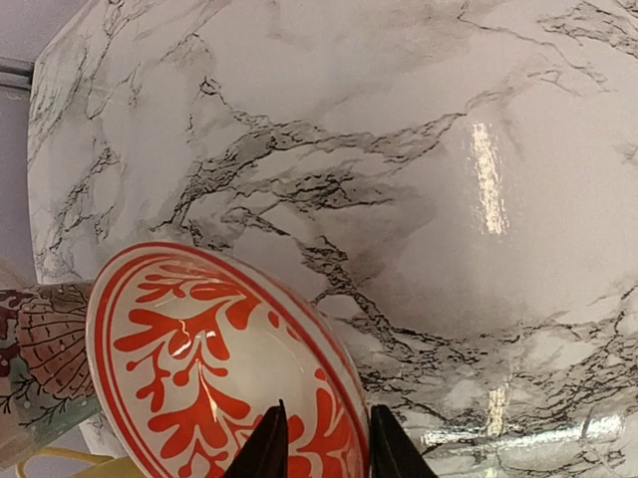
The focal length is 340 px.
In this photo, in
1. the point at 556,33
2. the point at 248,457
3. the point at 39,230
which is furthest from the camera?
the point at 39,230

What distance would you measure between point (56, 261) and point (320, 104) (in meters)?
0.25

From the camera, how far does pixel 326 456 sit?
10.7 centimetres

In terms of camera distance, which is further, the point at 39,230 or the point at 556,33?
the point at 39,230

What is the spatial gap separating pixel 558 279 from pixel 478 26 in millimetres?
97

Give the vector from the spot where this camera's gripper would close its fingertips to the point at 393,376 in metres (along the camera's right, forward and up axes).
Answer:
(0.026, 0.032, 0.001)

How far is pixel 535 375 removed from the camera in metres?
0.10

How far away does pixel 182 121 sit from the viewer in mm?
151

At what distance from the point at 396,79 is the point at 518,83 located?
46 mm

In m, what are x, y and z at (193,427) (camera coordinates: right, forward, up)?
(-0.058, 0.126, -0.080)

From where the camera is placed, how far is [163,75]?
0.505ft

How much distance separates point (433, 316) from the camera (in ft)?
0.39

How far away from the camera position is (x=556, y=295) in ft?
0.33

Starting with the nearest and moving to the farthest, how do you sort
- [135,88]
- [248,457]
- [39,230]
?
[248,457], [135,88], [39,230]

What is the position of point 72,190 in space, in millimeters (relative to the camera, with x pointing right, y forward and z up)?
(-186, 197, 40)

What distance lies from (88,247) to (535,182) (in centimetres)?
25.5

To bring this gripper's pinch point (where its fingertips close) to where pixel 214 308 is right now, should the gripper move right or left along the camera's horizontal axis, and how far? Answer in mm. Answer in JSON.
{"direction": "left", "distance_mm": 45}

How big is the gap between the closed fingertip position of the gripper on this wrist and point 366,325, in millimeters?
43

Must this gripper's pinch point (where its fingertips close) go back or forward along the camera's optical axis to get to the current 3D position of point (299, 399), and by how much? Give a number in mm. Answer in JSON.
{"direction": "forward", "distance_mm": 29}

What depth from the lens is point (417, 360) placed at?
12.1cm

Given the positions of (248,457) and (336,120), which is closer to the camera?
(248,457)

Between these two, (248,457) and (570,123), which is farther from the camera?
(570,123)

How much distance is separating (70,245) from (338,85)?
0.22 metres

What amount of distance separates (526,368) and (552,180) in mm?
70

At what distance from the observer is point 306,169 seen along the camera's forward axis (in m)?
0.13

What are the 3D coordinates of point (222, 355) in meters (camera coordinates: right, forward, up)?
(-0.043, 0.133, -0.046)

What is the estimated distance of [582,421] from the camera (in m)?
0.10
